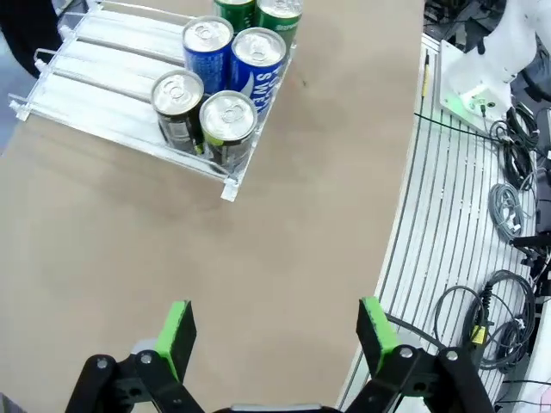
### In this picture, how far from the camera is the rack seen at (x=121, y=95)? [m] Just the number.
0.381

### In this picture, how far from the camera is the metal grille seen at (x=465, y=259)? [m] Just the number.
0.586

### In this picture, how far from the camera is the point at (x=427, y=204)? [m] Just the number.
0.592

### In this picture, how far from the camera is the point at (x=21, y=155)? [m] Just the number.
0.345

### In this picture, how far from the camera is the point at (x=265, y=332)? [m] Just the number.
0.365

### In this picture, how far from the camera is the point at (x=387, y=395)? [m] Just the number.
0.077

### distance camera the point at (x=237, y=389)
[m] Just the number.
0.344

### How far apart, point to point, are the metal grille seen at (x=465, y=259) and the rack seen at (x=121, y=95)? [m] Just the number.
0.717

